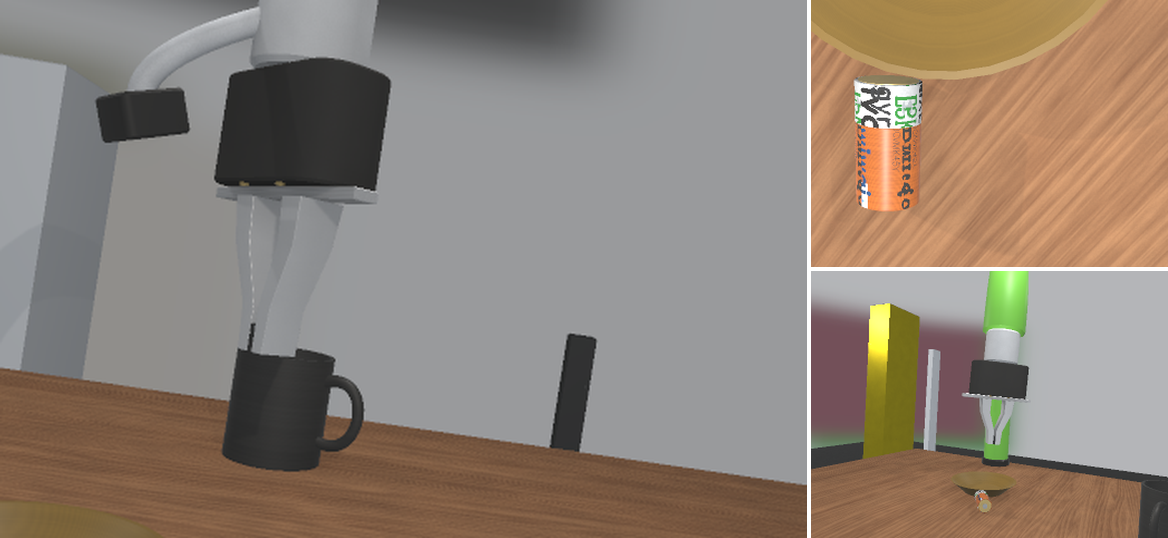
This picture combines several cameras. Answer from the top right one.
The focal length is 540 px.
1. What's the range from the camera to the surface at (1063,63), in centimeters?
about 22.1 centimeters
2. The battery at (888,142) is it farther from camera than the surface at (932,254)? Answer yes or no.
no
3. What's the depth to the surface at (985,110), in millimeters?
about 226 millimeters
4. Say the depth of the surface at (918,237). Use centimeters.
about 24.1 centimeters
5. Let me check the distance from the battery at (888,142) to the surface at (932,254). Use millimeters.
about 66 millimeters
